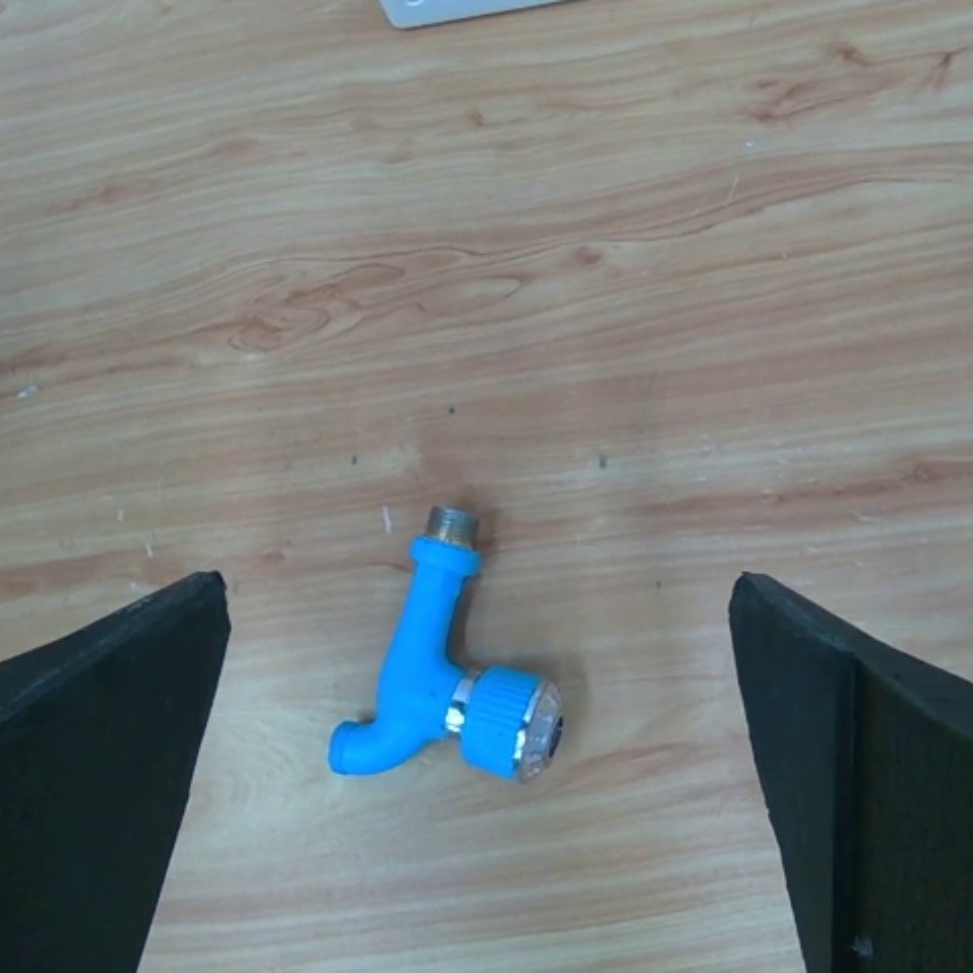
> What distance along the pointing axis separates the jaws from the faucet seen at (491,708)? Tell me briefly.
Something like 57 mm.
